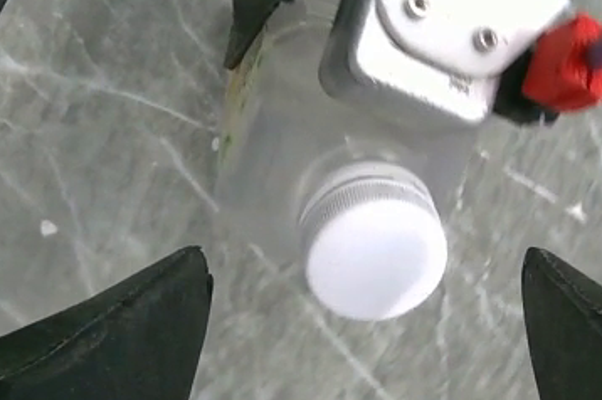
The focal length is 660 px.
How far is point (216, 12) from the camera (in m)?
0.391
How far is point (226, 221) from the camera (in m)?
0.420
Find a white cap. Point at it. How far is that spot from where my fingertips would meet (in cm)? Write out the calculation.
Where the fingertips would meet: at (362, 265), depth ≈ 14.9 cm
White cap: at (375, 244), depth ≈ 17.4 cm
Forward = object depth - fingertip depth = 17.4 - 14.9 = 2.5 cm
Right of the fingertips ≈ 0.3 cm
Down from the fingertips ≈ -0.2 cm
Distance = √(forward² + right² + down²) = √(2.5² + 0.3² + (-0.2)²) = 2.5 cm
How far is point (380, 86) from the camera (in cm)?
15.8
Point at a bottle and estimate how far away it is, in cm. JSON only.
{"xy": [337, 187], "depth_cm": 17.9}
